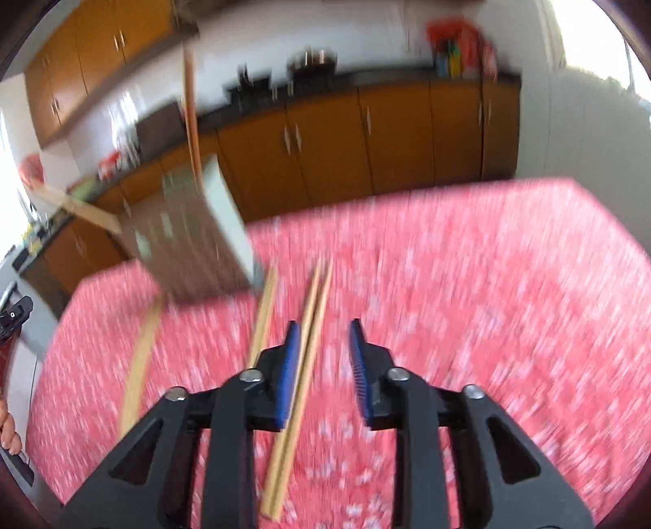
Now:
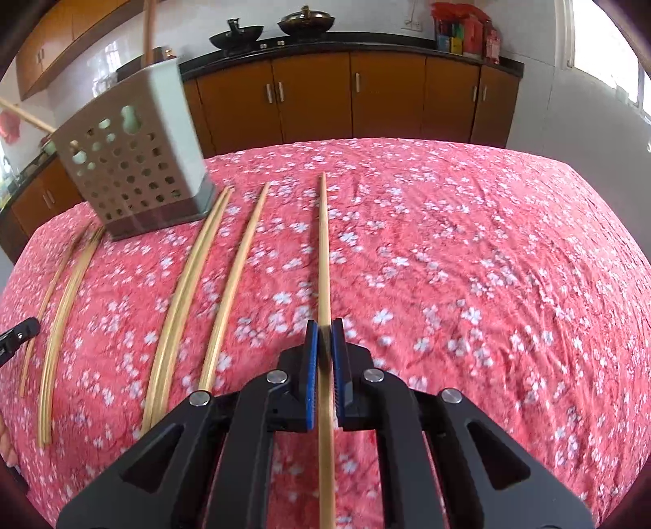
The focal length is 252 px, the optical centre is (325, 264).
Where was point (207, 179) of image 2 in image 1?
[256, 256]
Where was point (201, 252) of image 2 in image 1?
[264, 323]
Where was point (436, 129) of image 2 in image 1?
[448, 155]
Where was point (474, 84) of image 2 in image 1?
[477, 104]
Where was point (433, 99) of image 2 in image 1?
[442, 126]
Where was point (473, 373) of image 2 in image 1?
hidden
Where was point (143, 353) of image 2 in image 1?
hidden
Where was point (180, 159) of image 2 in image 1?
[237, 248]
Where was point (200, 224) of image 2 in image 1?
[256, 294]
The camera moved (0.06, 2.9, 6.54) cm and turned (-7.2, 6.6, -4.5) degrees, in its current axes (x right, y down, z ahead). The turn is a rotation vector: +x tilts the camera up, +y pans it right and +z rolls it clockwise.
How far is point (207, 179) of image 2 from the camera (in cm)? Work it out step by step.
In image 1: (256, 256)
Lens distortion: too large to triangulate
Depth by eye ≈ 21.8 cm
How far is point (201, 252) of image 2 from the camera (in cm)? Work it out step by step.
In image 1: (264, 323)
Lens distortion: too large to triangulate
Depth by eye ≈ 17.2 cm
